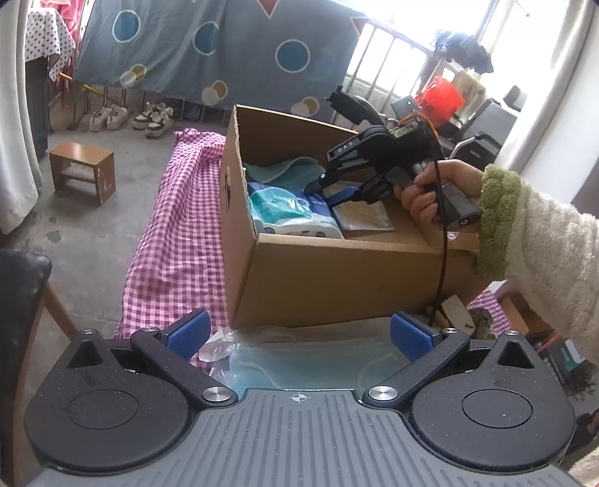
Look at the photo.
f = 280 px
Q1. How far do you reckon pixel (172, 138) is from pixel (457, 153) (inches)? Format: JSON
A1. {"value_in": 56.9}

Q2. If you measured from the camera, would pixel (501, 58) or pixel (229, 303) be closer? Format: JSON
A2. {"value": "pixel (229, 303)"}

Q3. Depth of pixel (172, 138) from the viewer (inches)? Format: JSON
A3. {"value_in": 52.8}

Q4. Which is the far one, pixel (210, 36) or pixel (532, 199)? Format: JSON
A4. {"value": "pixel (210, 36)"}

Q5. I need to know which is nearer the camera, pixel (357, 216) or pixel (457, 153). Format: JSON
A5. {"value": "pixel (357, 216)"}

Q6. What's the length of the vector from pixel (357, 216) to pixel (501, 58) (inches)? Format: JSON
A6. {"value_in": 84.1}

